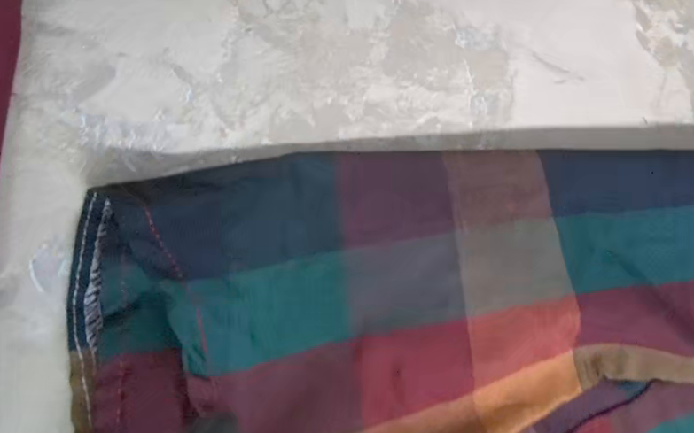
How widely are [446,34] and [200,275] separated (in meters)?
0.153

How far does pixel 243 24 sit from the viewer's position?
277 millimetres

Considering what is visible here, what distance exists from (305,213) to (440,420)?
0.103 m

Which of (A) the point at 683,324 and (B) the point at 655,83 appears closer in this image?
(A) the point at 683,324

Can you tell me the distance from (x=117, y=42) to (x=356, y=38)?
0.322ft

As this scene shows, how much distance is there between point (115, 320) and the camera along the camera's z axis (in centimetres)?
26.3

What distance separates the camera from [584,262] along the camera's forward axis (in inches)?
10.81

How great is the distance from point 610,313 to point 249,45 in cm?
20.1

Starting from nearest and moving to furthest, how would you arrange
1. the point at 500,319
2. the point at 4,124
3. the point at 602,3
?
the point at 4,124 < the point at 500,319 < the point at 602,3

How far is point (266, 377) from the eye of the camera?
26.9 centimetres

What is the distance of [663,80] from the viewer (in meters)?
0.323

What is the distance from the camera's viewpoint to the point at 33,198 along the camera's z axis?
0.869ft

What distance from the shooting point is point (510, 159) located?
0.934ft

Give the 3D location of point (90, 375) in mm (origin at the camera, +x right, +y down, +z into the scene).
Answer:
(-89, 52, 266)

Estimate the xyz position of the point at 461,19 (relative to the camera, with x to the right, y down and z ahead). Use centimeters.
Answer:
(5.9, -9.7, 29.7)

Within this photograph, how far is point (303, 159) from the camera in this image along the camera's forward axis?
0.278 meters

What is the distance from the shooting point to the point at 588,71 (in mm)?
312

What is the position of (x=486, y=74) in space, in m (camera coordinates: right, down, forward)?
(0.072, -0.070, 0.301)

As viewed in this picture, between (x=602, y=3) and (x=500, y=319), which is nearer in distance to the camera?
(x=500, y=319)

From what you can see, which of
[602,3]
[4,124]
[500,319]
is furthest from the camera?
[602,3]

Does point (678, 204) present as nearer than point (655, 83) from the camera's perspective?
Yes

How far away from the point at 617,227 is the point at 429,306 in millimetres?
102

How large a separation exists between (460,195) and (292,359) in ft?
0.315
